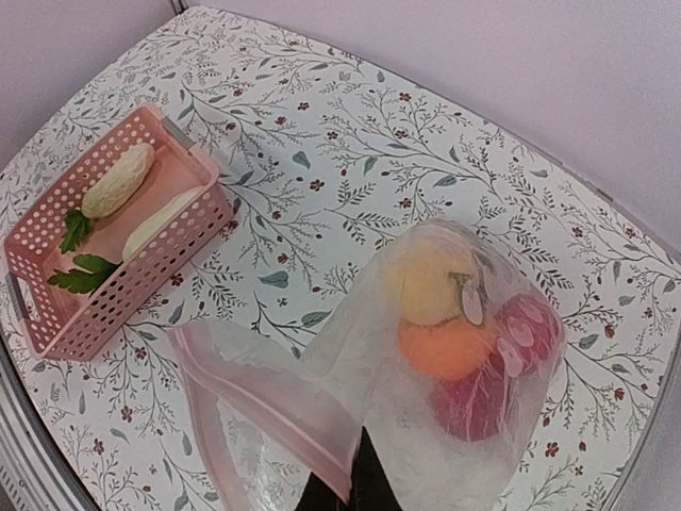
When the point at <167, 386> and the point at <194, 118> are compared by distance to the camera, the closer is the point at <167, 386>.
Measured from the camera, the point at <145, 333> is 37 centimeters away.
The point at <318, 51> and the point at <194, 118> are 23 centimeters apart.
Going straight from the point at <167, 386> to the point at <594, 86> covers 58 centimeters.
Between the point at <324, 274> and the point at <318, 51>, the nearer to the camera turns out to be the point at <324, 274>.
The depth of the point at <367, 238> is 40 centimeters.
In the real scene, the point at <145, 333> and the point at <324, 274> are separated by 22 centimeters, point to point.
